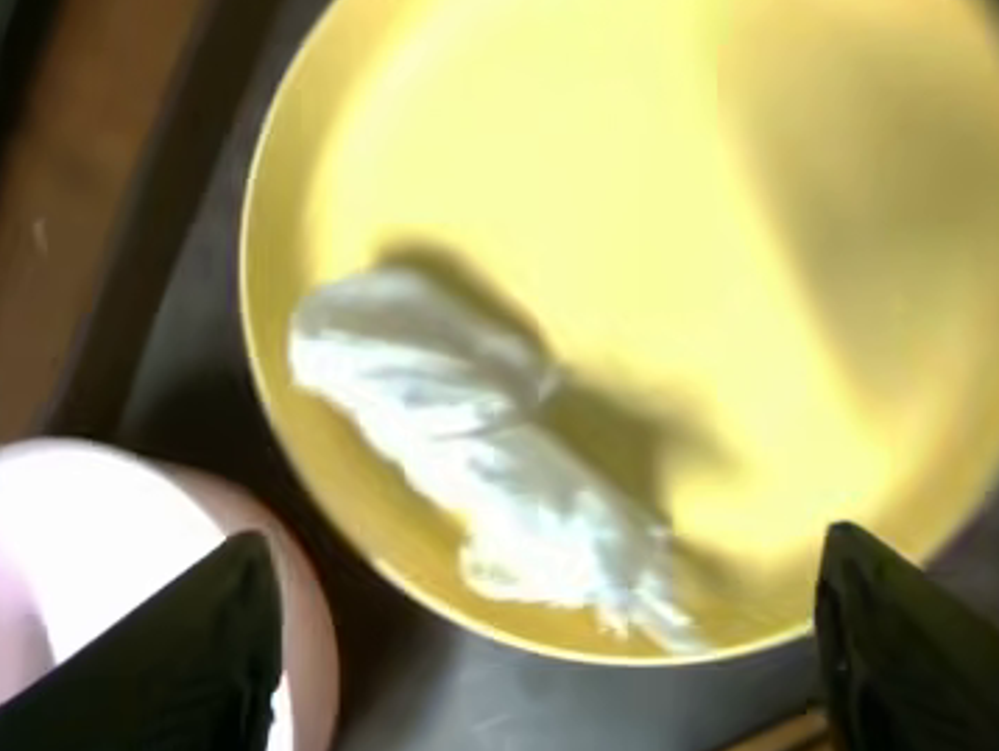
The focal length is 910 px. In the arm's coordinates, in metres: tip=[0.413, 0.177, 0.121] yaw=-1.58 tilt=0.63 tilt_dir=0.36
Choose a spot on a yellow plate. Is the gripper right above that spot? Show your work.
Yellow plate: at (765, 140)
Where the gripper would land: (665, 503)
Error right in the picture ≈ 0.025 m
Error up in the picture ≈ 0.084 m
Picture right, in the arm's axes = (cos(yaw), sin(yaw)) = (cos(-1.58), sin(-1.58)) = (-0.009, -1.000)
Picture up, in the arm's axes = (-sin(yaw), cos(yaw)) = (1.000, -0.009)
Move = error right * picture right + error up * picture up = 0.025 * (-0.009, -1.000) + 0.084 * (1.000, -0.009) = (0.084, -0.026) m
Goal = tip + move = (0.413, 0.177) + (0.084, -0.026) = (0.497, 0.151) m
Distance to move = sqrt(0.084^2 + (-0.026)^2) = 0.088 m
Lined up (within 0.02 m)? 0.088 >= 0.02, so no
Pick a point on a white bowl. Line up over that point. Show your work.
White bowl: at (37, 612)
Where the gripper would land: (665, 503)
Error right in the picture ≈ -0.170 m
Error up in the picture ≈ -0.034 m
Picture right, in the arm's axes = (cos(yaw), sin(yaw)) = (cos(-1.58), sin(-1.58)) = (-0.009, -1.000)
Picture up, in the arm's axes = (-sin(yaw), cos(yaw)) = (1.000, -0.009)
Move = error right * picture right + error up * picture up = -0.170 * (-0.009, -1.000) + (-0.034) * (1.000, -0.009) = (-0.032, 0.170) m
Goal = tip + move = (0.413, 0.177) + (-0.032, 0.170) = (0.381, 0.347) m
Distance to move = sqrt((-0.032)^2 + 0.170^2) = 0.173 m
Lined up to begin with (within 0.02 m)? 0.173 >= 0.02, so no
